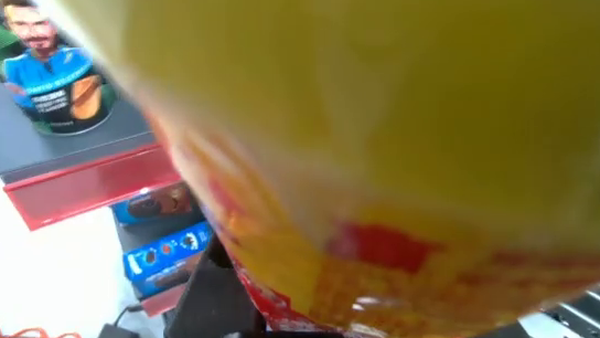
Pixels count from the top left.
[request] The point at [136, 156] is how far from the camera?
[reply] about 278 millimeters
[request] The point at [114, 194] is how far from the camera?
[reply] about 284 millimeters
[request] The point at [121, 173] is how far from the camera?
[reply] about 279 millimeters
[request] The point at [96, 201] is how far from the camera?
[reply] about 280 millimeters
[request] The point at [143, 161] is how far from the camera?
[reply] about 283 millimeters
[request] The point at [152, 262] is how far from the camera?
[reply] about 533 millimeters
